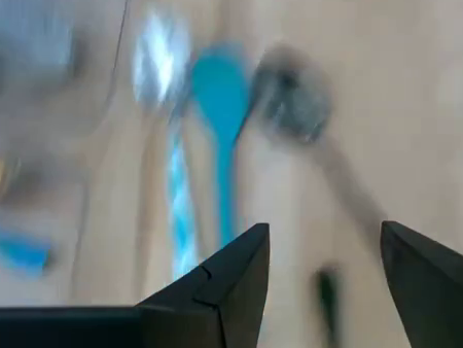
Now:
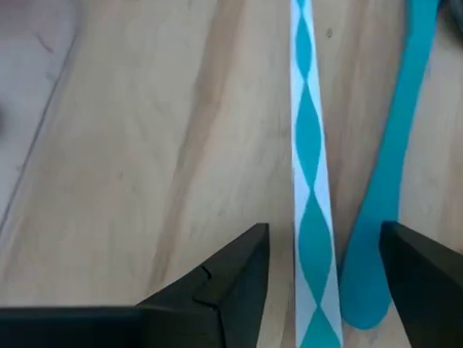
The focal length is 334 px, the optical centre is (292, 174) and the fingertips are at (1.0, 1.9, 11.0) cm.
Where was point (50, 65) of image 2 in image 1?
[75, 222]
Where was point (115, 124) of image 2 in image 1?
[109, 248]
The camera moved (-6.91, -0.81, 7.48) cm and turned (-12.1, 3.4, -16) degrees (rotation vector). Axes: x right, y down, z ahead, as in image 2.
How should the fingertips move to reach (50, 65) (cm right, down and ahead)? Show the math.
Same point in image 1: (75, 222)
Lens distortion: too large to triangulate
Depth ≈ 11.6 cm
Right of the camera = (x − centre x) × depth / focal length = (50 − 292) × 11.6 / 334 = -8.4 cm
Down from the camera = (y − centre y) × depth / focal length = (65 − 174) × 11.6 / 334 = -3.8 cm
Offset = (right, down, depth) − fingertips = (-8.4, -3.8, 11.6) − (1.0, 1.9, 11.0) = (-9.4, -5.7, 0.6) cm
Between the fingers? no
